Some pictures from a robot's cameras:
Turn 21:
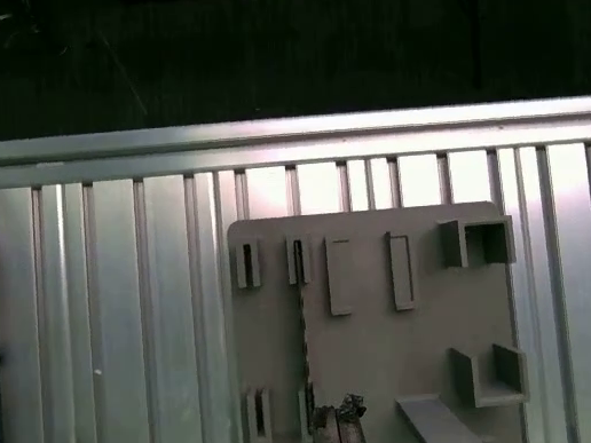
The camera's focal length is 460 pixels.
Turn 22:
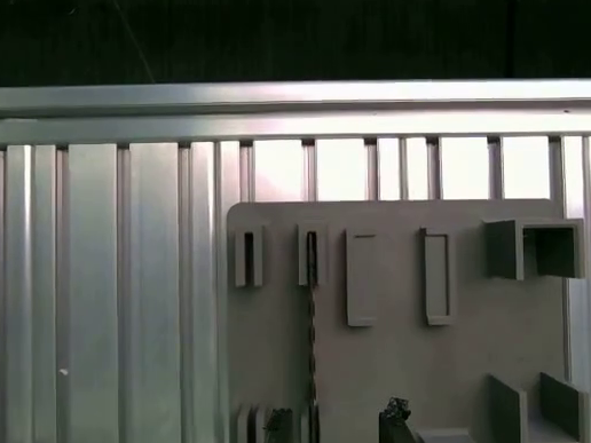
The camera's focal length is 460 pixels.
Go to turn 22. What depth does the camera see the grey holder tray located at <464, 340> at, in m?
0.277
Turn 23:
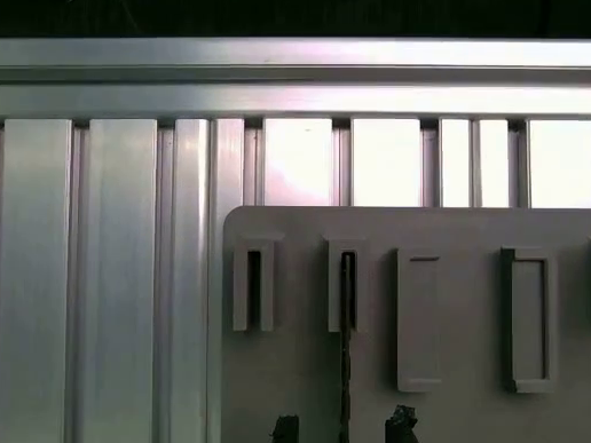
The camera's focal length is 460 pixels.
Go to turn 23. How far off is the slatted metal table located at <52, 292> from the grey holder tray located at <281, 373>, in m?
0.109
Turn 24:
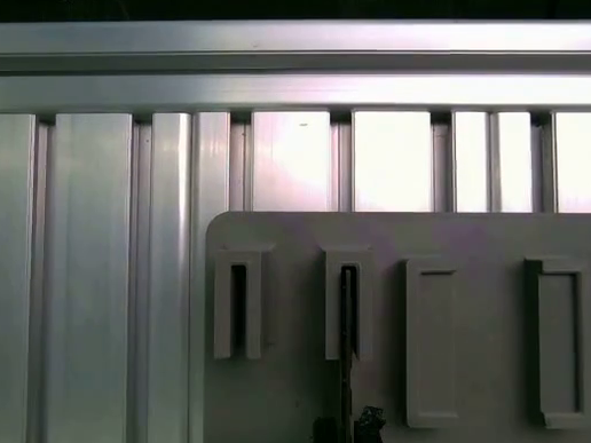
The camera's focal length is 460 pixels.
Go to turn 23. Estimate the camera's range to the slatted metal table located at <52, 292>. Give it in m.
0.203
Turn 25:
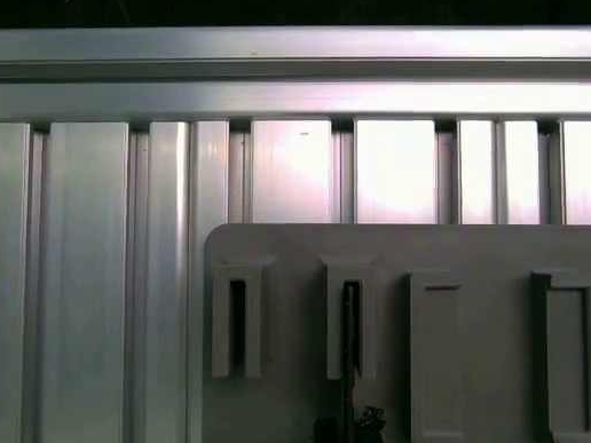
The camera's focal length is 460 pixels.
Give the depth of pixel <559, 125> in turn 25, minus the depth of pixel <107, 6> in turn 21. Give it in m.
-1.018
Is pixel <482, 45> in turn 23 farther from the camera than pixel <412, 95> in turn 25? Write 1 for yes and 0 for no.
1
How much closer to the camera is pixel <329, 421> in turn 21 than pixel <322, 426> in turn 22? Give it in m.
0.124
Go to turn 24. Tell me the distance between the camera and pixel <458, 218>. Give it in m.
0.169
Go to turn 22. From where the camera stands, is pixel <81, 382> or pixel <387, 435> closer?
pixel <387, 435>
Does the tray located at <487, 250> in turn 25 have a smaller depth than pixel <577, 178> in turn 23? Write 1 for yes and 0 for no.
1
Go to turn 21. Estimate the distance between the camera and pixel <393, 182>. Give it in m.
0.355
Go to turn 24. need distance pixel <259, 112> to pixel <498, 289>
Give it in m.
0.114
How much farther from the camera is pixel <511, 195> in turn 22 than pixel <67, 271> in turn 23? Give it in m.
0.085
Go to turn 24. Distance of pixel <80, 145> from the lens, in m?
0.182
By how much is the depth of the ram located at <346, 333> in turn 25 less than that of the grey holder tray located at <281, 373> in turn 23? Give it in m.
0.051
